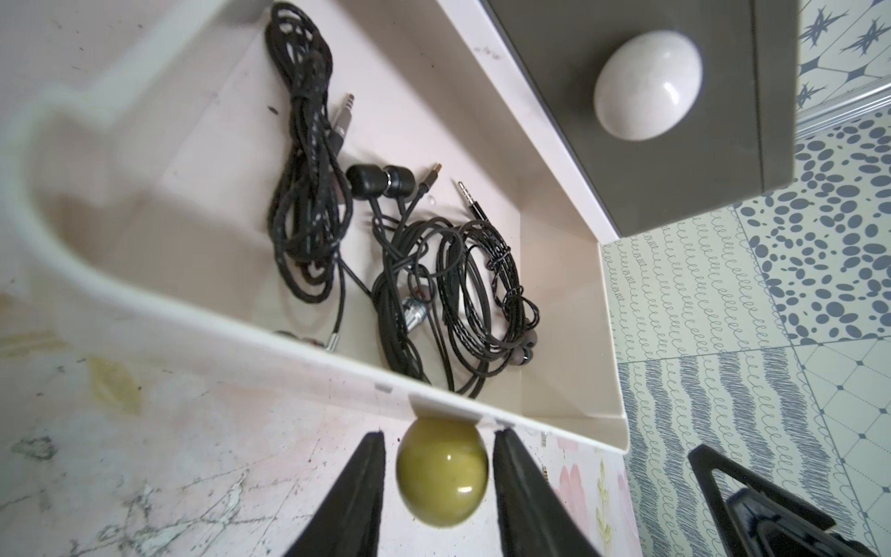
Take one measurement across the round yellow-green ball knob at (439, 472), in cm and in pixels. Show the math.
Real size ≈ 2.6 cm
Edges: (396, 472), (487, 472)
Size in the image = 487 − 396 = 91 px
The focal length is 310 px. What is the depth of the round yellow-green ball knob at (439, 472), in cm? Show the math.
Depth = focal length × real size / size in the image = 310 × 2.6 / 91 = 8.9 cm
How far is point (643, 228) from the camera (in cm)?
17.4
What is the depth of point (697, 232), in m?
0.616
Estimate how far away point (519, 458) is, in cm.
8.0
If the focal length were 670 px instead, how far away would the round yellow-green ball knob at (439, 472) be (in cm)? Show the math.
Depth = focal length × real size / size in the image = 670 × 2.6 / 91 = 19.1 cm
